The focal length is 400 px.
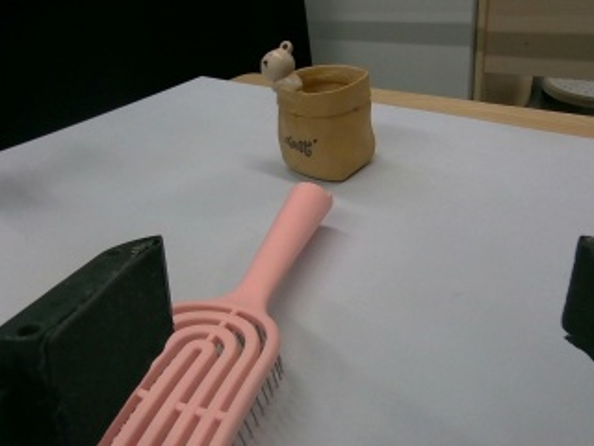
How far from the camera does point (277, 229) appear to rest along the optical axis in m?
0.248

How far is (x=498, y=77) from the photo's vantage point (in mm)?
1449

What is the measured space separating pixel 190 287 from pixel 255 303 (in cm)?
7.2

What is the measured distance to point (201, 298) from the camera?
0.251m

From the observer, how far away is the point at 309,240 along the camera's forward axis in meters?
0.278

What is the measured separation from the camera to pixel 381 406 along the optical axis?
6.72 inches

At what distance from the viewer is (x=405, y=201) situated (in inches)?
11.54

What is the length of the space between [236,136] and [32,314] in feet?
1.350

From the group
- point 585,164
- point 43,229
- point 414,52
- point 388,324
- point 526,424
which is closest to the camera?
point 526,424

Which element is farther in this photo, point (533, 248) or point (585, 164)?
point (585, 164)

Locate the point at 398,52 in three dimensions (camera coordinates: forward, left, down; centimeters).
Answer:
(147.3, -37.9, -63.4)

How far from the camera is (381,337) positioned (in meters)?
0.200

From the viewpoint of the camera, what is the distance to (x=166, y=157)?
44.8 centimetres

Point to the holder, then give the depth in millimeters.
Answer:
(323, 119), 305 millimeters

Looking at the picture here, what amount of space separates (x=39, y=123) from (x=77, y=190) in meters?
0.689

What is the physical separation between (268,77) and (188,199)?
12.5cm

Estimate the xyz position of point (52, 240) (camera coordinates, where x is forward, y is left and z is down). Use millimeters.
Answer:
(344, 198, 14)

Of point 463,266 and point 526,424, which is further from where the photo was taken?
point 463,266

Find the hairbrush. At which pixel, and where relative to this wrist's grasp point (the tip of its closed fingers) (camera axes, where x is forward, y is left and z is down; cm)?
[244,314], offset (8.5, 4.3, 3.8)
